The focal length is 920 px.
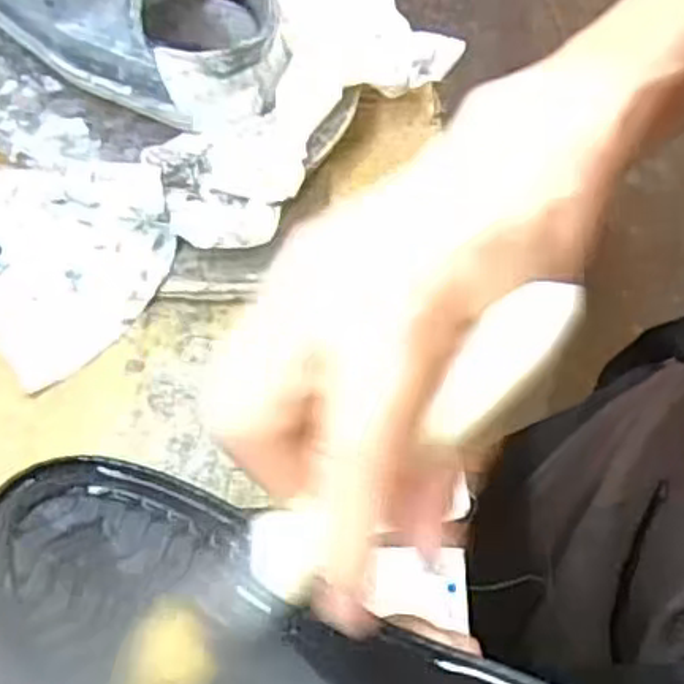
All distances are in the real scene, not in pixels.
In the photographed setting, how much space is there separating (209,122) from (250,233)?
0.248 feet

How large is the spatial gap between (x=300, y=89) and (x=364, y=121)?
41 mm

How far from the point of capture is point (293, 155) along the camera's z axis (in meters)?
0.435

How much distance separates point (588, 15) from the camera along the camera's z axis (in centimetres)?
154.0

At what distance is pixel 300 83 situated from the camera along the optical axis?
1.486ft

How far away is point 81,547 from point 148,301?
0.569 feet

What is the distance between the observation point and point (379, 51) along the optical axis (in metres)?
0.457

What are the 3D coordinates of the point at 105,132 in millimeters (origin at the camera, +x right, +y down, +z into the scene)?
(-123, -110, 476)

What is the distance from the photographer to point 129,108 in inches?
18.41

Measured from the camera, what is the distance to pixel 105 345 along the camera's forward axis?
1.449 feet

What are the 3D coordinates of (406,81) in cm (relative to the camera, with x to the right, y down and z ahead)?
(3.3, -13.4, 45.9)

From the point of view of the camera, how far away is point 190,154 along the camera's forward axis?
1.485ft

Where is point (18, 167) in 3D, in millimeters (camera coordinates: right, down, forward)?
(-157, -86, 449)

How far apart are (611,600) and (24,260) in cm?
30.5

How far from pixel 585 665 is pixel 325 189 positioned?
24.6 centimetres

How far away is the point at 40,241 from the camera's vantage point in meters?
0.439

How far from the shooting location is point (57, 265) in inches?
17.37

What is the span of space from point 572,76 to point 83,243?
0.839ft
